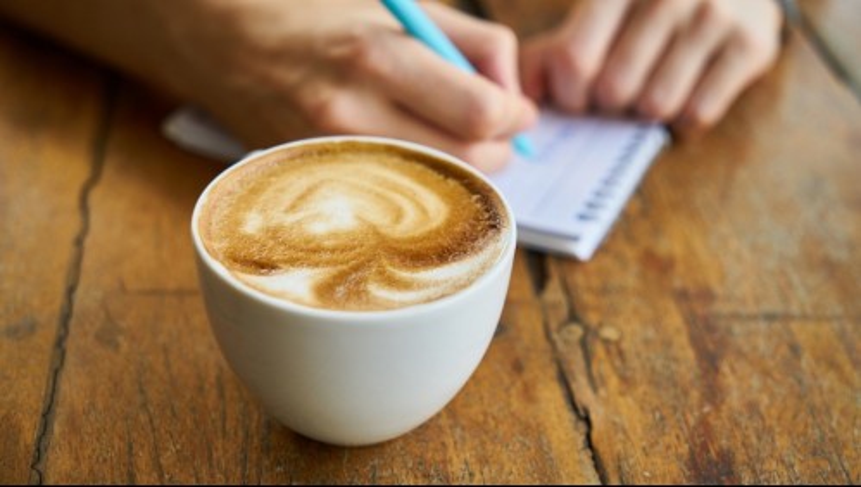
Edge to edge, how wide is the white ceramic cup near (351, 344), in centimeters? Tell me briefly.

Best guess: 8.9 cm.

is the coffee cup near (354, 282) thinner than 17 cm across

Yes

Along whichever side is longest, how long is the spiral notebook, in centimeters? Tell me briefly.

Best guess, 19.6 cm.

